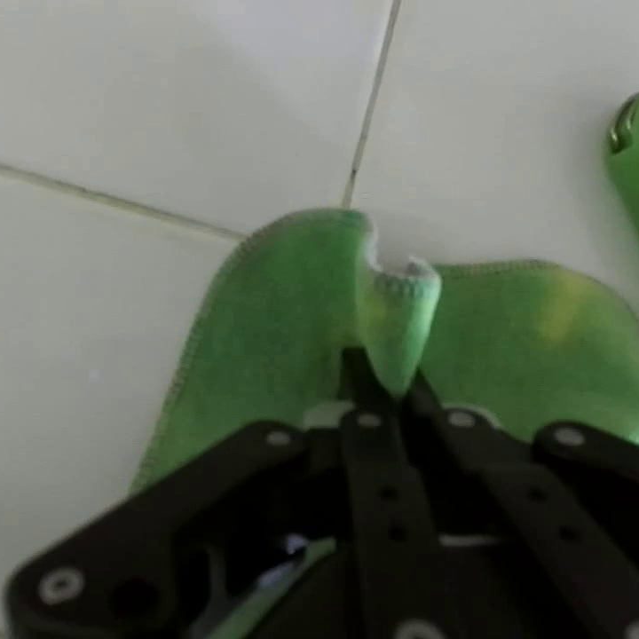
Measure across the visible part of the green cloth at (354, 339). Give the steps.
True size ≈ 12.4 cm
Opposite edges: (182, 353), (635, 318)
Apparent size = sqrt((635 - 182)^2 + (353 - 318)^2) = 454 px
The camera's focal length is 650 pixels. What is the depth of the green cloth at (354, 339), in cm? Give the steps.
Distance from the camera = focal length * true size / apparent size = 650 * 12.4 / 454 = 17.8 cm
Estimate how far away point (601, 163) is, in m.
0.195
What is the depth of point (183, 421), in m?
0.164
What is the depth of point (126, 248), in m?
0.173
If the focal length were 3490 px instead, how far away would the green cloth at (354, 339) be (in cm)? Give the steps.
Distance from the camera = focal length * true size / apparent size = 3490 * 12.4 / 454 = 95.3 cm
